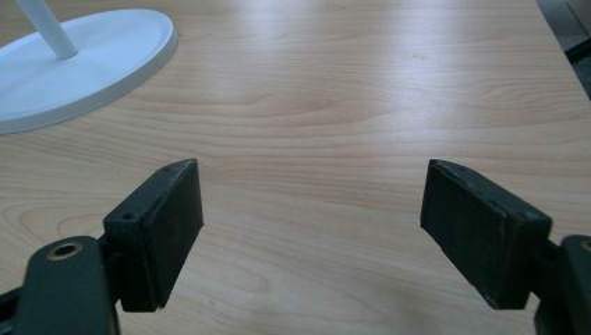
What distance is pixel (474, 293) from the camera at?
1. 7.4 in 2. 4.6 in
2
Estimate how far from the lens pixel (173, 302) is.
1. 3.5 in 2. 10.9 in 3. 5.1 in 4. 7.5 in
3
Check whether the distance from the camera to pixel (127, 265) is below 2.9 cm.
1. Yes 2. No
2
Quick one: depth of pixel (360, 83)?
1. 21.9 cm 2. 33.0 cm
1
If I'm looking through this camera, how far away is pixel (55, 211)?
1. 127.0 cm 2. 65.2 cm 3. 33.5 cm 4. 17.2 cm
4
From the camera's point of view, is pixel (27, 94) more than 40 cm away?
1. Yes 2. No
2
